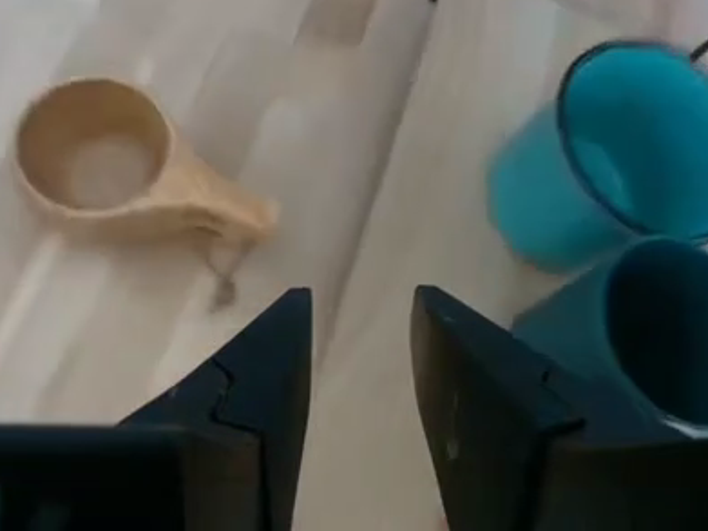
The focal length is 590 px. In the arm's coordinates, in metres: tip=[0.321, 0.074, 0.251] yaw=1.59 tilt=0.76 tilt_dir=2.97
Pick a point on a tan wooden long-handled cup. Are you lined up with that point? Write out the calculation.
Tan wooden long-handled cup: pixel (118, 183)
Going straight down, the gripper lands at: (250, 409)
Gap right in the picture ≈ -0.090 m
Gap up in the picture ≈ 0.138 m
Picture right, in the arm's axes = (cos(yaw), sin(yaw)) = (cos(1.59), sin(1.59)) = (-0.019, 1.000)
Picture up, in the arm's axes = (-sin(yaw), cos(yaw)) = (-1.000, -0.019)
Move = gap right * picture right + gap up * picture up = -0.090 * (-0.019, 1.000) + 0.138 * (-1.000, -0.019) = (-0.136, -0.093) m
Target = tip + move = (0.321, 0.074) + (-0.136, -0.093) = (0.185, -0.019) m
Length of the move = sqrt((-0.136)^2 + (-0.093)^2) = 0.165 m
Lined up (within 0.02 m)? 0.165 >= 0.02, so no
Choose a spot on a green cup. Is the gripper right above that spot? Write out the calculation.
Green cup: pixel (650, 325)
Going straight down, the gripper lands at: (250, 409)
Gap right in the picture ≈ 0.188 m
Gap up in the picture ≈ 0.032 m
Picture right, in the arm's axes = (cos(yaw), sin(yaw)) = (cos(1.59), sin(1.59)) = (-0.019, 1.000)
Picture up, in the arm's axes = (-sin(yaw), cos(yaw)) = (-1.000, -0.019)
Move = gap right * picture right + gap up * picture up = 0.188 * (-0.019, 1.000) + 0.032 * (-1.000, -0.019) = (-0.036, 0.187) m
Target = tip + move = (0.321, 0.074) + (-0.036, 0.187) = (0.285, 0.261) m
Length of the move = sqrt((-0.036)^2 + 0.187^2) = 0.190 m
Lined up (within 0.02 m)? 0.190 >= 0.02, so no
